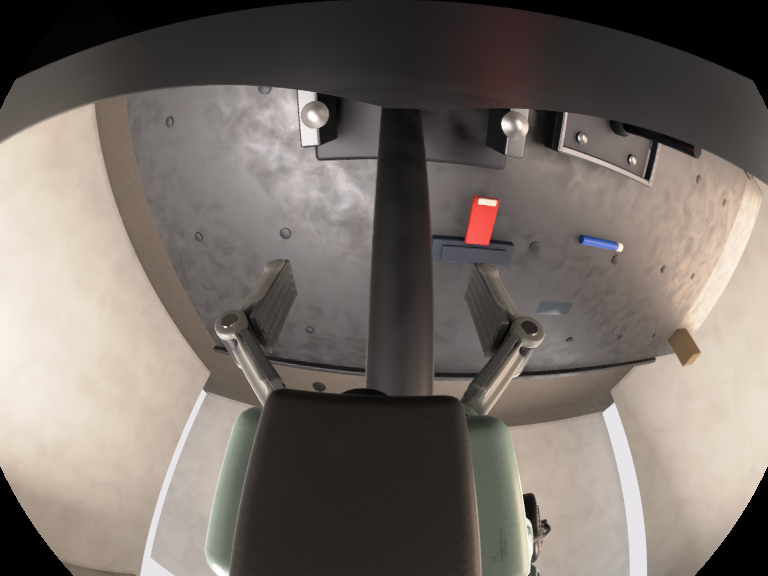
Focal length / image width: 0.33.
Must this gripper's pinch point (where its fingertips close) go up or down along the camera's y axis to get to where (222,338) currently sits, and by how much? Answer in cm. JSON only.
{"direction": "down", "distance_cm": 2.6}

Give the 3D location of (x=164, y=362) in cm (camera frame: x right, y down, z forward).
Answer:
(-256.0, 86.9, 211.1)

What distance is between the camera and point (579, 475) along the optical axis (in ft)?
7.619

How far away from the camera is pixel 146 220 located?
146.1 centimetres

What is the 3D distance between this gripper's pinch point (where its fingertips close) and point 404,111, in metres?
0.245

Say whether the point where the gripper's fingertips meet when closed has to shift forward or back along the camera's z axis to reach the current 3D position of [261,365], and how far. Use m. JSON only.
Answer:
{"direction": "back", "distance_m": 0.059}

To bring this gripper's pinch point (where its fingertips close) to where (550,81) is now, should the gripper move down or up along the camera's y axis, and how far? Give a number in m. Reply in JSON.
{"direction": "up", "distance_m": 0.023}

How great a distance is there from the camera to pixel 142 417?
1616 millimetres

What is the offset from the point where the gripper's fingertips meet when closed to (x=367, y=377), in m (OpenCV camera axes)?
(-0.011, 0.074, 0.050)

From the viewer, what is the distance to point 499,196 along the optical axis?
441 millimetres

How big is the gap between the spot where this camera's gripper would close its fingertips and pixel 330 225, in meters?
0.416

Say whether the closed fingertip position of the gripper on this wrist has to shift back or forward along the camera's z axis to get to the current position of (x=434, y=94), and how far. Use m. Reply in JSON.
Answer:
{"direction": "back", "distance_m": 0.064}

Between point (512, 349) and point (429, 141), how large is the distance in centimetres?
38.9

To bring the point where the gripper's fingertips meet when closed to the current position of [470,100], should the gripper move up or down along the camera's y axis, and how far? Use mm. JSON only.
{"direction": "up", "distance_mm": 68}

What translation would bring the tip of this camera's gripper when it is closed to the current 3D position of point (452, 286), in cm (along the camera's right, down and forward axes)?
(16.4, 0.2, 45.3)

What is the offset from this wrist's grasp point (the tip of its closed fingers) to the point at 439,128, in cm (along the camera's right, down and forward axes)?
(9.2, -25.4, 21.6)

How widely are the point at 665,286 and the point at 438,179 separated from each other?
90.5 centimetres

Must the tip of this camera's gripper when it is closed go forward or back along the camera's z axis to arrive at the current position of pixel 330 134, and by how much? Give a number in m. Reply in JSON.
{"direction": "forward", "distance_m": 0.201}

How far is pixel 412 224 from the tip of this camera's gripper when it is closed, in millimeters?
92

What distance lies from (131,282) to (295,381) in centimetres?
215.0
